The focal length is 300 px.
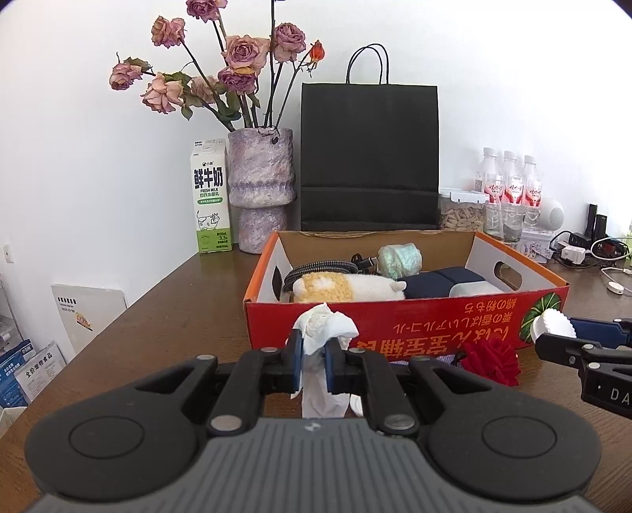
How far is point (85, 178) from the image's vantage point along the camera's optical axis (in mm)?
660

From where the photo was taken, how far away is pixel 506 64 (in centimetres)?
47.9

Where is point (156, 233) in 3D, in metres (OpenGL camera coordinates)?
(-0.414, 0.083, -0.699)

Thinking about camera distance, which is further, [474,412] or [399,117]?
[399,117]

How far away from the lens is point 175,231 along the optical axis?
69.2cm

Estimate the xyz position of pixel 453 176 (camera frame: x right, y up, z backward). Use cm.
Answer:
(31.7, 19.8, -59.5)

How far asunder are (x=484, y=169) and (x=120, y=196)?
3.003 feet

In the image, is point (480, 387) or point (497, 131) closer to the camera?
point (480, 387)

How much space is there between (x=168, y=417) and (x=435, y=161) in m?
0.539

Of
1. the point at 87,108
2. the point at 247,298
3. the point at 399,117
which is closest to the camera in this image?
the point at 247,298

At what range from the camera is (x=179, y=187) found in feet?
2.146

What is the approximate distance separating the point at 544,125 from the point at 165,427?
0.869 m

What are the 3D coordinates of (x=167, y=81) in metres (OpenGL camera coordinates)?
(-0.246, 0.309, -0.383)

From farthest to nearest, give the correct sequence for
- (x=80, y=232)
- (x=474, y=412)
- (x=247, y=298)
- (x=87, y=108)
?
1. (x=80, y=232)
2. (x=87, y=108)
3. (x=247, y=298)
4. (x=474, y=412)

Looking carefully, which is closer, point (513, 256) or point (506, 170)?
point (513, 256)

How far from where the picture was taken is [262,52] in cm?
37.8

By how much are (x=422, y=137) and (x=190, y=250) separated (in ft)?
1.940

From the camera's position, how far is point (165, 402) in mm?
62

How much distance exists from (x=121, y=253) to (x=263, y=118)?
572 millimetres

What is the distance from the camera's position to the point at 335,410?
140 millimetres

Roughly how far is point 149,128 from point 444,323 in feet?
2.488

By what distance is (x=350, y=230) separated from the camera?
53.9cm

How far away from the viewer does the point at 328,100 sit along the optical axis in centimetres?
47.9
